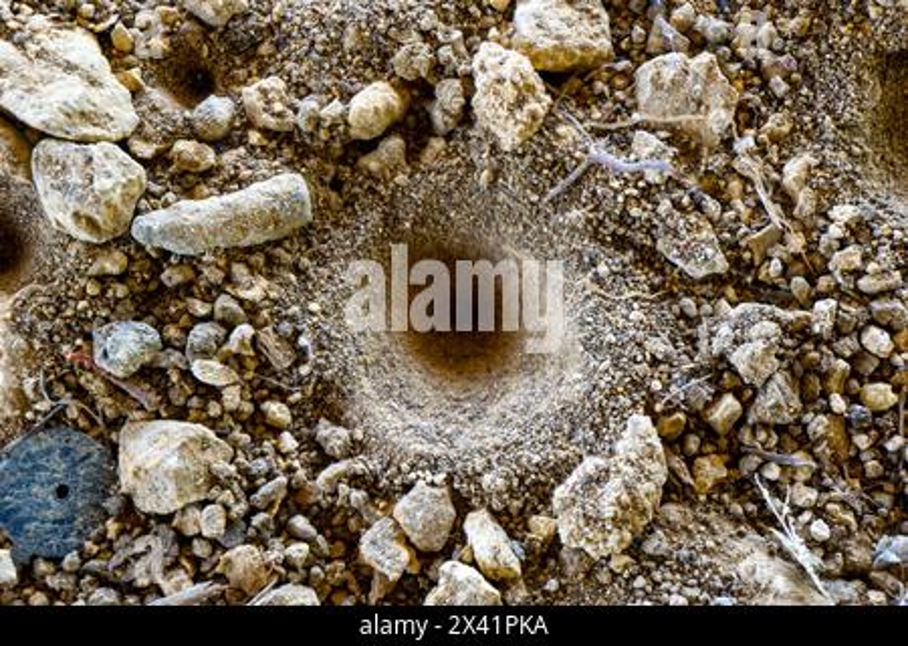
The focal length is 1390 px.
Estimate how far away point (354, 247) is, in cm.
20.3
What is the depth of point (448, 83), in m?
0.202
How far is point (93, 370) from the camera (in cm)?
18.8
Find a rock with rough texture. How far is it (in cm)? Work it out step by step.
Pixel: (229, 219)
Endpoints: (134, 237), (309, 200)
Size in the image = √((309 - 134)² + (237 - 200)²) = 179 px
Real size ≈ 2.5 cm
Distance from the camera = focal length × real size / size in the image = 1390 × 2.5 / 179 = 19.4 cm
